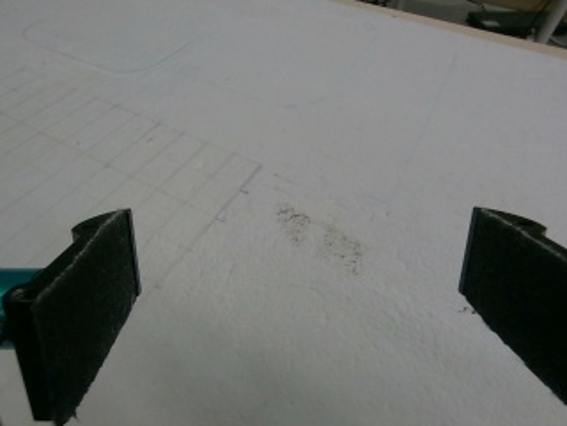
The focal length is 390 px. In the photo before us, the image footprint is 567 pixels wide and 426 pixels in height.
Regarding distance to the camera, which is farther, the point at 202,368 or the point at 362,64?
the point at 362,64

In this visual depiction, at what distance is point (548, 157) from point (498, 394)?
0.554ft

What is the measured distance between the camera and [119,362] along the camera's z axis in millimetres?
146

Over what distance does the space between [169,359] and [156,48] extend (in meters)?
0.265

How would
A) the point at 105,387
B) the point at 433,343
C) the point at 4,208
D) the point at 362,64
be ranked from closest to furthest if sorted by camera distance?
the point at 105,387, the point at 433,343, the point at 4,208, the point at 362,64

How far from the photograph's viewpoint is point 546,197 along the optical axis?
228mm

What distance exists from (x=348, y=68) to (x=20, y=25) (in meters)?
0.297

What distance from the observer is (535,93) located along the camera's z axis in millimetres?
306

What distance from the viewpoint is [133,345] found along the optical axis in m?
0.152

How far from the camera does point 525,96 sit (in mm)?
301

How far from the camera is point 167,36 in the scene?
332mm

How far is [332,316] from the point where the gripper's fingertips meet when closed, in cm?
7.0

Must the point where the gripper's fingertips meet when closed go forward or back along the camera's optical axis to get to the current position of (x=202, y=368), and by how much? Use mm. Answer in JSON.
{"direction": "forward", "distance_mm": 36}

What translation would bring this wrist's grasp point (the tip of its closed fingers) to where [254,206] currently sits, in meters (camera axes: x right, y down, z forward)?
(-0.017, -0.010, 0.094)

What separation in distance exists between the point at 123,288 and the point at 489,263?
3.43 inches

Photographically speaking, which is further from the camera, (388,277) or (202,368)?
(388,277)

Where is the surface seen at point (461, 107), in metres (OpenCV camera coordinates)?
(0.128, -0.076, 0.285)

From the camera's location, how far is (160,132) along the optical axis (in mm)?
243

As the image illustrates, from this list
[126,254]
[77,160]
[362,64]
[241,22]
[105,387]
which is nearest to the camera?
[126,254]

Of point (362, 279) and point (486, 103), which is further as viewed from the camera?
point (486, 103)

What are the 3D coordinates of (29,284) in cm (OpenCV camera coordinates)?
(-4.3, 1.2, 6.2)

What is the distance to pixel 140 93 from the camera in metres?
0.271

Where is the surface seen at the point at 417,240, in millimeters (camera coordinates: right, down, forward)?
(67, 14, 200)

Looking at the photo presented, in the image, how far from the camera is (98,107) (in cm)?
25.7

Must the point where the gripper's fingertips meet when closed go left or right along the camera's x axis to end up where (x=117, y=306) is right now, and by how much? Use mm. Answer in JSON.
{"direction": "left", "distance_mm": 40}

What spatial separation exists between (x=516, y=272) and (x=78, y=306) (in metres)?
0.089

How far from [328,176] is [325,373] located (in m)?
0.113
